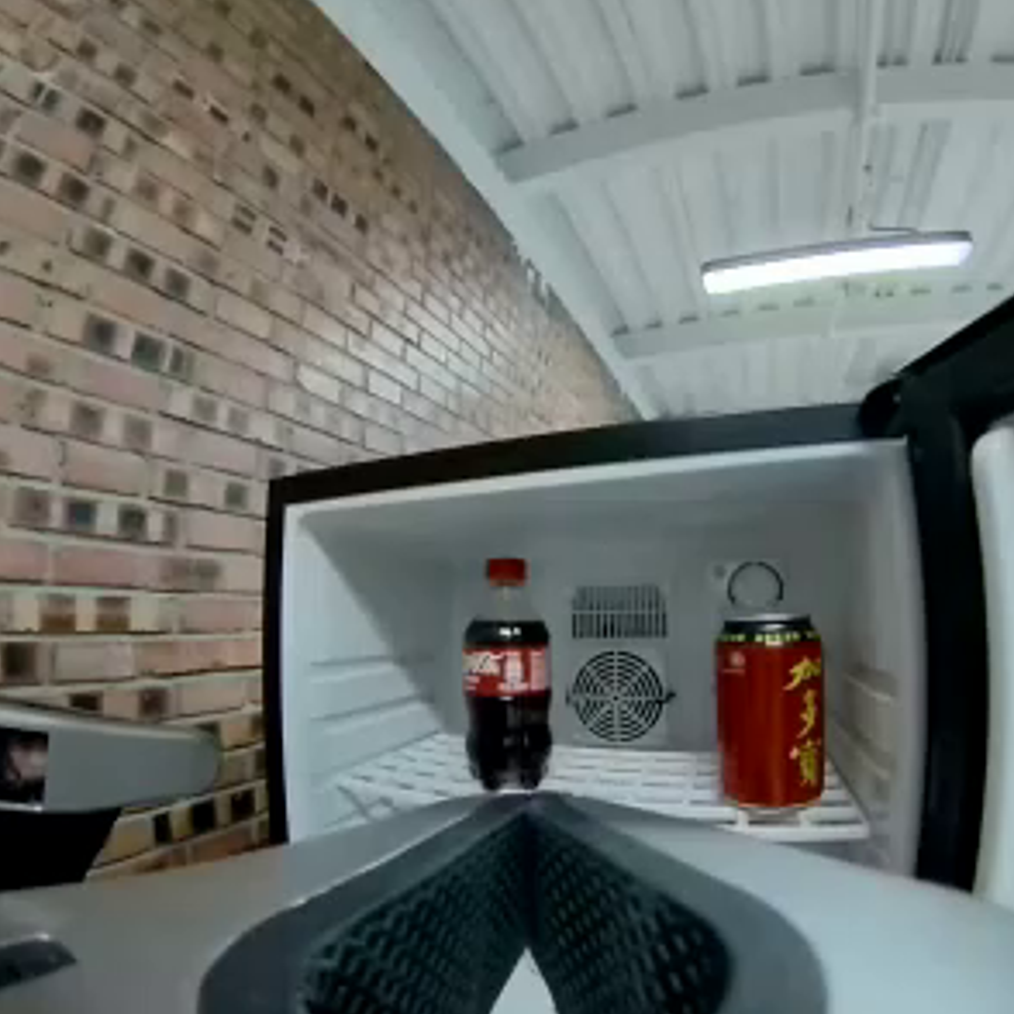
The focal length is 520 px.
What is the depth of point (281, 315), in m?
0.799
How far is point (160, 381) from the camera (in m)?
0.608
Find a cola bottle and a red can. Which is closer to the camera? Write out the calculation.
Cola bottle: at (505, 681), depth ~ 33.5 cm
Red can: at (770, 715), depth ~ 27.2 cm
Compare the depths: 27.2 < 33.5
Closer: red can
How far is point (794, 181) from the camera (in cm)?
172.3
